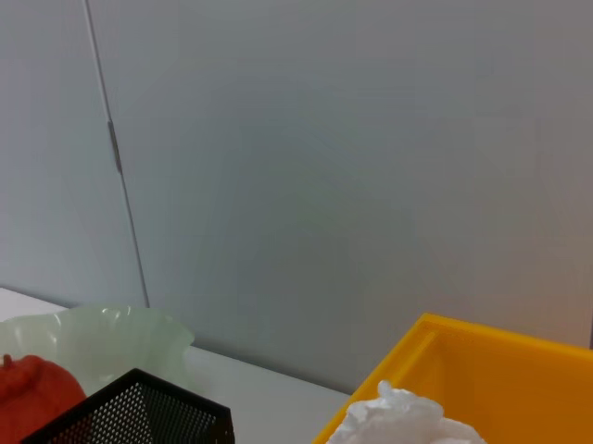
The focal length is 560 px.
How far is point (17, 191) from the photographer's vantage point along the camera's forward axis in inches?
24.55

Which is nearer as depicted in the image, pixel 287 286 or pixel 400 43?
pixel 400 43

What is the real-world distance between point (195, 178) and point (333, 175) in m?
0.13

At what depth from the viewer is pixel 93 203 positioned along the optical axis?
0.56m

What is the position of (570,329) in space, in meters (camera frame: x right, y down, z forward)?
(0.169, 0.067, 0.357)

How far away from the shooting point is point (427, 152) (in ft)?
1.20

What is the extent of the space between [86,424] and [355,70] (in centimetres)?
26.2

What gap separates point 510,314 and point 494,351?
0.162ft

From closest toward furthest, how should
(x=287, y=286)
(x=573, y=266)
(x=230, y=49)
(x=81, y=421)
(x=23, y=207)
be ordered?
(x=81, y=421), (x=573, y=266), (x=230, y=49), (x=287, y=286), (x=23, y=207)

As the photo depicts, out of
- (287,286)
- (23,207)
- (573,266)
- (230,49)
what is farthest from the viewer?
(23,207)

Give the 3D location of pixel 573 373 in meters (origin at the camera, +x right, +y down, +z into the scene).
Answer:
(0.149, 0.083, 0.312)

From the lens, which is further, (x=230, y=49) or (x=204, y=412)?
(x=230, y=49)

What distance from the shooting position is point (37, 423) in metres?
0.38

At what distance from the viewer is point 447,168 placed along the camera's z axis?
0.36 metres

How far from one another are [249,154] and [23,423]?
9.66 inches

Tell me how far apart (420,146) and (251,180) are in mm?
144

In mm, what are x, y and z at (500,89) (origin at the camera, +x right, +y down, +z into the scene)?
(115, -78, 329)

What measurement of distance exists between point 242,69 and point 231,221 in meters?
0.13

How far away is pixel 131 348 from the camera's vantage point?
483 mm

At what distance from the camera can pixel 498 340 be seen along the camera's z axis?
0.33 metres

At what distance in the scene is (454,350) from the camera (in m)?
0.35

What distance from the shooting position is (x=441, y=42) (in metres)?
0.34

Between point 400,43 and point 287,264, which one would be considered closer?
point 400,43
